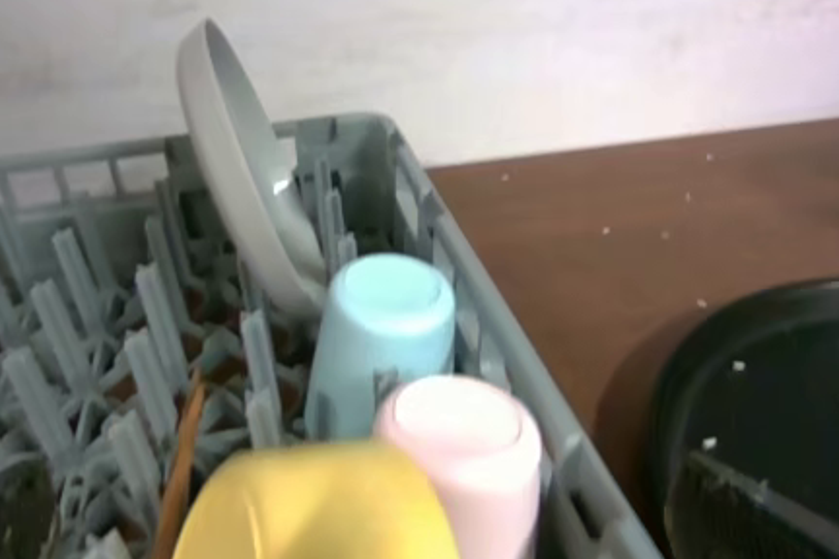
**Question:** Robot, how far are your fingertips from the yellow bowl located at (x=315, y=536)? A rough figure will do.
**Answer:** 9 cm

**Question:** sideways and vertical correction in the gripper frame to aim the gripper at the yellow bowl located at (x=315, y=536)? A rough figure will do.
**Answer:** left by 1 cm; down by 7 cm

